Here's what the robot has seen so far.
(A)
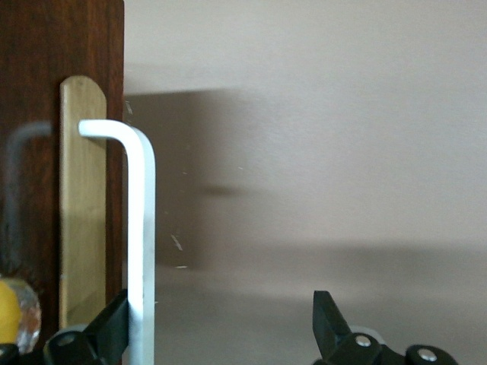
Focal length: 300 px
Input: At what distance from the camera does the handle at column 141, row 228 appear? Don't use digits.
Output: Five inches
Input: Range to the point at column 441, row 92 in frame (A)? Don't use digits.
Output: Nine inches
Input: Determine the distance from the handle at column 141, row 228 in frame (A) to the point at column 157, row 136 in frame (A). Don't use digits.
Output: Seven inches
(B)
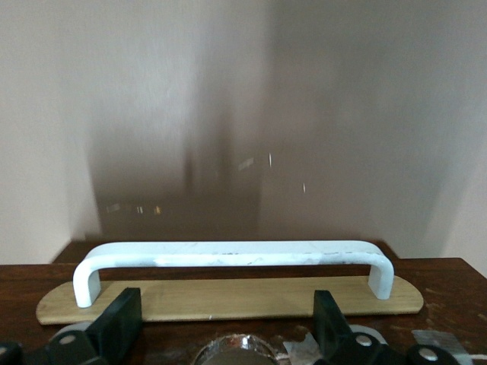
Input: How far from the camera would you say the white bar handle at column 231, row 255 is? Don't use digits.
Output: Six inches
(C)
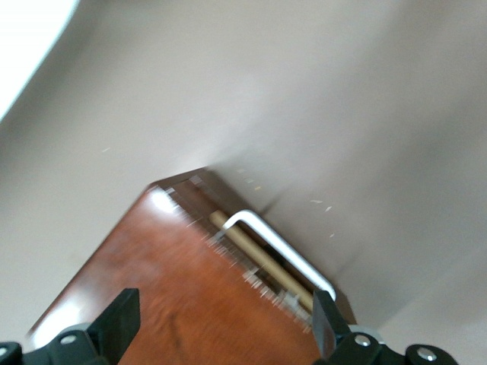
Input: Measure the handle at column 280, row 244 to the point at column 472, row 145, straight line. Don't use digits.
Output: Fourteen inches
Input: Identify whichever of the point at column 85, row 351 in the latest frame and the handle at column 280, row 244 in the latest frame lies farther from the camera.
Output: The handle at column 280, row 244 in the latest frame
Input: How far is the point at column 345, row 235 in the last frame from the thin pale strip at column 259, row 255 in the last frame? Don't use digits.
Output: Eight inches
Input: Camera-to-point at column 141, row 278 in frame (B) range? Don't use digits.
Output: Eight inches
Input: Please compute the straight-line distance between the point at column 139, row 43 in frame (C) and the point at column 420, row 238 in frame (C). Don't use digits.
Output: Twenty-three inches
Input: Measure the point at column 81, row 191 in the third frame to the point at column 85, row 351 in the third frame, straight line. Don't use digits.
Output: Twenty-one inches
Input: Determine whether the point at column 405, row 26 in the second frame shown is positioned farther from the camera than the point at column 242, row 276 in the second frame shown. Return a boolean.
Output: True
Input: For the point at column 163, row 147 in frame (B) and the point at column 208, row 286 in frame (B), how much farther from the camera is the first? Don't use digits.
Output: Three inches
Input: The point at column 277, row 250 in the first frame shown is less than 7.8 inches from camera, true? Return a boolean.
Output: False
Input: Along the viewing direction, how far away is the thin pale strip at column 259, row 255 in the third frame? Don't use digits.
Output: Fourteen inches
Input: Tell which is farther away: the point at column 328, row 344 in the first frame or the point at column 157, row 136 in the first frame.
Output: The point at column 157, row 136 in the first frame
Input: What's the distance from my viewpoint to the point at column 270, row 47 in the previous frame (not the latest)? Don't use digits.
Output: Ten inches
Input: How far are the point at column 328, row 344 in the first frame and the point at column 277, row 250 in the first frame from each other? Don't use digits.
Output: Six inches
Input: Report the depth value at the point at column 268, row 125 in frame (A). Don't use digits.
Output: Ten inches
